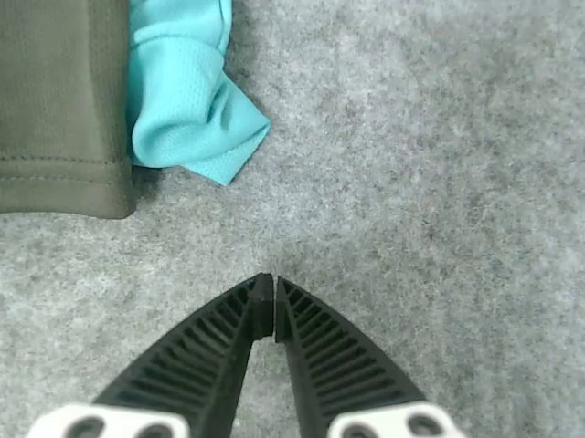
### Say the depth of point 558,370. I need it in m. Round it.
0.13 metres

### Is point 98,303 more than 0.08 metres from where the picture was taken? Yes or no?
yes

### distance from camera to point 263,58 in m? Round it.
0.14 metres

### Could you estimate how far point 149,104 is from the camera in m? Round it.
0.12 metres

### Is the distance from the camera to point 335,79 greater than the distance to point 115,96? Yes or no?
yes

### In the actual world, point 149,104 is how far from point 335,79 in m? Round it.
0.06 metres

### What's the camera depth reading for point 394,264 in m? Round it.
0.14 metres

